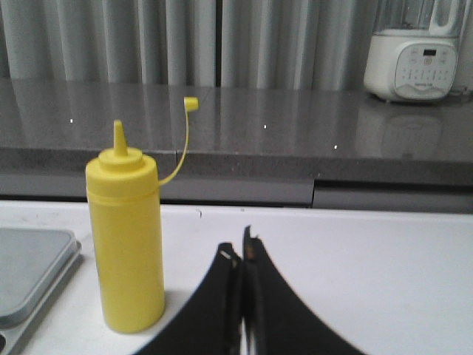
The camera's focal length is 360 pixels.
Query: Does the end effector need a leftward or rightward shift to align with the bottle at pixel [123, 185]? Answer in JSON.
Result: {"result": "left"}
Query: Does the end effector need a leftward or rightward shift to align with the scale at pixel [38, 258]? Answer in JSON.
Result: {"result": "left"}
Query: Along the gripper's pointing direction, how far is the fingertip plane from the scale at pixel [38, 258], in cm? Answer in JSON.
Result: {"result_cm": 25.3}
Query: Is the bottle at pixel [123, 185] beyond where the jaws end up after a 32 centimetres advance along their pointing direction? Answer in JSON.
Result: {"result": false}
